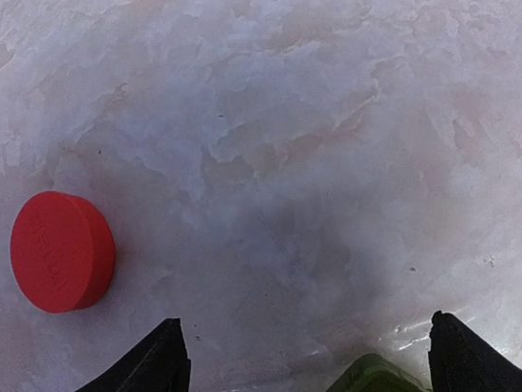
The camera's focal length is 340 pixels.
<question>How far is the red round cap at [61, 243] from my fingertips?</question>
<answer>4.0 inches</answer>
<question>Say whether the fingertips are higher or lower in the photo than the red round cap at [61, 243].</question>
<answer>lower</answer>
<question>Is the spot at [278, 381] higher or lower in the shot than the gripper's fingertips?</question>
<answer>lower</answer>
